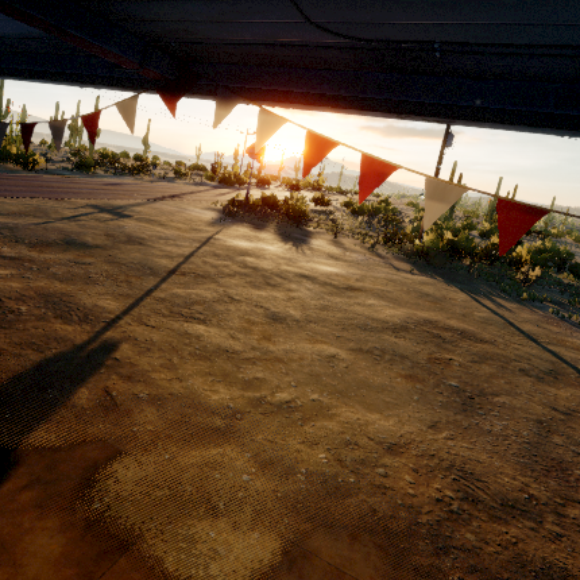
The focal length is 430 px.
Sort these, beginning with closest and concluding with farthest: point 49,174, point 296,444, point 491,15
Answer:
point 491,15
point 296,444
point 49,174

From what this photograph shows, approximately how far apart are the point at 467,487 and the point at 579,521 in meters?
1.29

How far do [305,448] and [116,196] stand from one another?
857 inches

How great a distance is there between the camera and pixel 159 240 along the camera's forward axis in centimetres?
1546

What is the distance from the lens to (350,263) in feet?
63.5

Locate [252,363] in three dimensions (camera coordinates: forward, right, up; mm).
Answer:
(8033, -722, -1308)

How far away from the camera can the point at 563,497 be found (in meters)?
6.42

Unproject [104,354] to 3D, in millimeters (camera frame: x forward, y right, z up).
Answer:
(6990, -3105, -1051)

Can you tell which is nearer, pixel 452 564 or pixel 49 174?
pixel 452 564

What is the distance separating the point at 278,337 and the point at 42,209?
1225cm

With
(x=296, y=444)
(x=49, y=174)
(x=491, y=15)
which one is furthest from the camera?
(x=49, y=174)

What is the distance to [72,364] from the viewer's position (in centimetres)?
649

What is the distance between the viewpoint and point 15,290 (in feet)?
27.8

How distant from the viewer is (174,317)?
9.21m

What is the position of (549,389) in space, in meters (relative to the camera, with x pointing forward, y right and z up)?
(10.19, 5.41, -2.02)

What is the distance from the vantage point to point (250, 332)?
9437mm

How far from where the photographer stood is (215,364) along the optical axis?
7.67 meters

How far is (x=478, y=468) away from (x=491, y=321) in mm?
9242

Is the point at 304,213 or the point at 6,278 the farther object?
the point at 304,213

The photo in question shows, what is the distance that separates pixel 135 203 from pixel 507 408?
67.5ft

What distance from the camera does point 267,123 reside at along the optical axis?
11.7 feet

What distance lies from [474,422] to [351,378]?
6.78ft

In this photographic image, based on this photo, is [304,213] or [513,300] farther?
[304,213]
